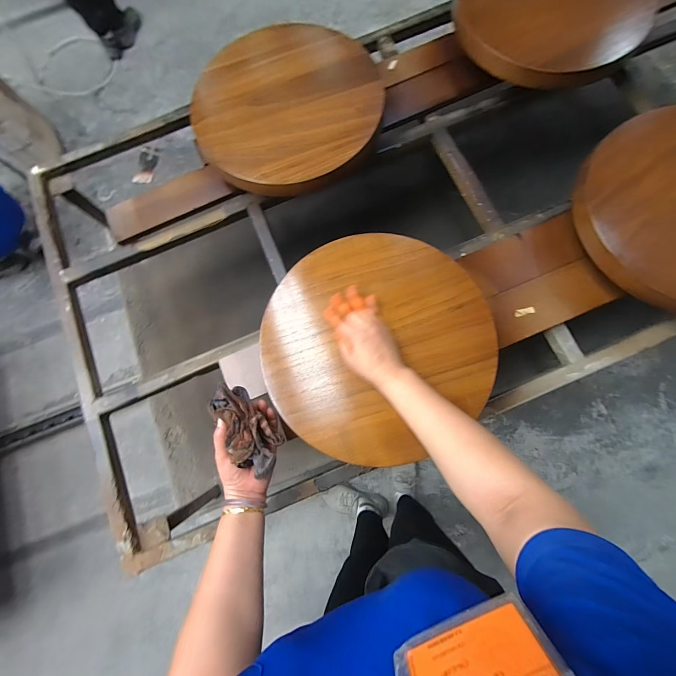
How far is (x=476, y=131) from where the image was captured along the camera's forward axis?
3.423 ft

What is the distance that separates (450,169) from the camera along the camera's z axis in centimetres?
74.0

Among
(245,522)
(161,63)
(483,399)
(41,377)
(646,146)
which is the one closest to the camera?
(245,522)

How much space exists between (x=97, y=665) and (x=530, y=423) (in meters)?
2.013

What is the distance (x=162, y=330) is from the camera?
1.029 metres

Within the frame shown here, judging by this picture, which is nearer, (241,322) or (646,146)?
(646,146)

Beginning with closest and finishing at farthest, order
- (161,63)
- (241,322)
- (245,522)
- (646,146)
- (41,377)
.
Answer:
1. (245,522)
2. (646,146)
3. (241,322)
4. (41,377)
5. (161,63)

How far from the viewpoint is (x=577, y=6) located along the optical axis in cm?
66.0

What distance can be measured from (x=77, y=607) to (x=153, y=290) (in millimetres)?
1379

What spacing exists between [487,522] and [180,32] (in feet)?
8.556

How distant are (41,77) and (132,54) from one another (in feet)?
1.610

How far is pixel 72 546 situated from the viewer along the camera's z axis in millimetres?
1308

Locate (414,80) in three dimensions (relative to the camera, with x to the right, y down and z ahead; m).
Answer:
(0.193, -0.649, 0.781)

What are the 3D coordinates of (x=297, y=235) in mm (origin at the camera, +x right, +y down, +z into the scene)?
(-148, -371, 1125)

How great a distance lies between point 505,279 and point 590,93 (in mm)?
952

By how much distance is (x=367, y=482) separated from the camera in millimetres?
1313

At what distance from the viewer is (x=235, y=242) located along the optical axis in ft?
3.190

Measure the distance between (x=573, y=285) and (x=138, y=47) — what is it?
2430 mm

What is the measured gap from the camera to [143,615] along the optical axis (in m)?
1.293

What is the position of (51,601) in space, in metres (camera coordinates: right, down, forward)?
(-1.187, 1.094, 1.284)

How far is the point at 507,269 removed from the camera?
0.657m

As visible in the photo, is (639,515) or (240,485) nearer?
(240,485)

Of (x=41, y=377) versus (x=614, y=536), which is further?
(x=41, y=377)
